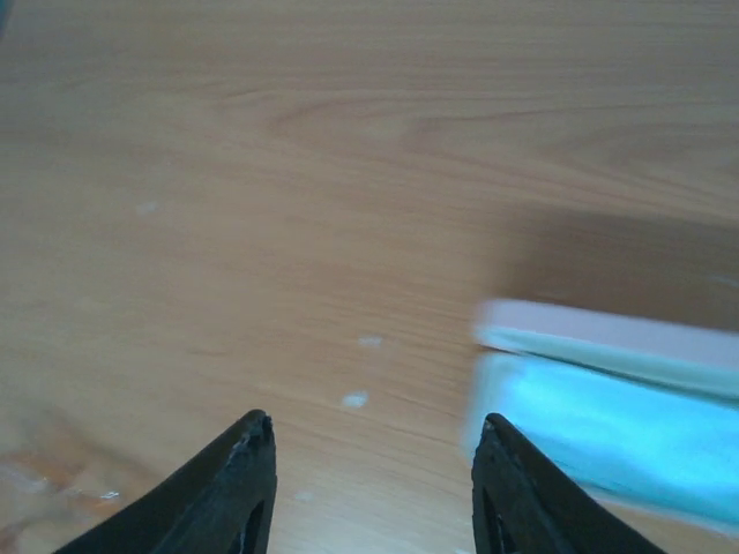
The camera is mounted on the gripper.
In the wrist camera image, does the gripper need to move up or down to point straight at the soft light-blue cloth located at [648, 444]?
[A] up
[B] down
B
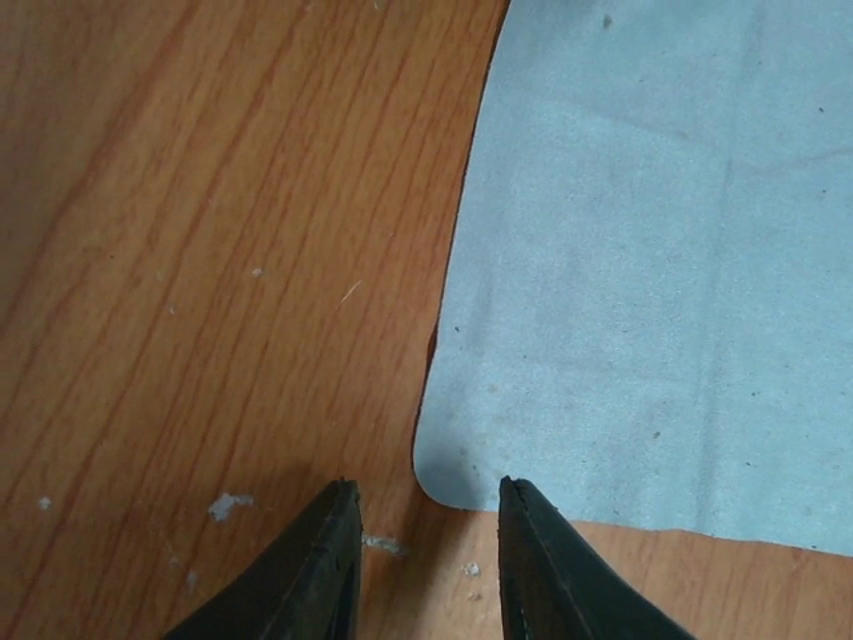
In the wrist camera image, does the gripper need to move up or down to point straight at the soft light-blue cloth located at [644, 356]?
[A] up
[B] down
A
